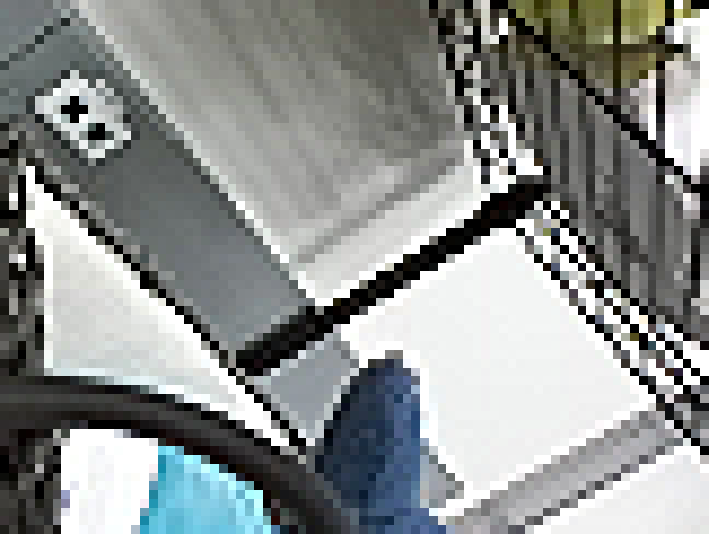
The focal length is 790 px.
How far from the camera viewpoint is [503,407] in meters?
1.35

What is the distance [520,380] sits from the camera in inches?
50.91

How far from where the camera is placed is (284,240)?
2.481 feet

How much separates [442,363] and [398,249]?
0.31m

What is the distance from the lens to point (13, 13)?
1.321 ft

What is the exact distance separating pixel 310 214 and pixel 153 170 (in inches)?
9.06

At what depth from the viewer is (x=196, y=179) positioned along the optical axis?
0.57 metres

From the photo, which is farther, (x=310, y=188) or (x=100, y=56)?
(x=310, y=188)

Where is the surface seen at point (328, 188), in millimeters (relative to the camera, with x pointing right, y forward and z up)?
(-26, 733, 73)

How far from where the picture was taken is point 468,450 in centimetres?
143.4

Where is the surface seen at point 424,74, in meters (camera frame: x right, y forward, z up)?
(0.057, 0.685, 0.163)

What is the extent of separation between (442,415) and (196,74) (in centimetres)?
82.8

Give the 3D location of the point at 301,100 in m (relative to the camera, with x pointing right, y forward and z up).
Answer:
(-0.043, 0.635, 0.134)

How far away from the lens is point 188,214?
59.6cm

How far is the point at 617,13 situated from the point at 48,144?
328 mm

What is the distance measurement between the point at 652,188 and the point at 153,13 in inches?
13.01

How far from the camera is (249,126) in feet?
2.05

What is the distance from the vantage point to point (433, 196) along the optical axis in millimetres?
822

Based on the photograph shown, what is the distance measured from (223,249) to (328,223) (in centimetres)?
15.1
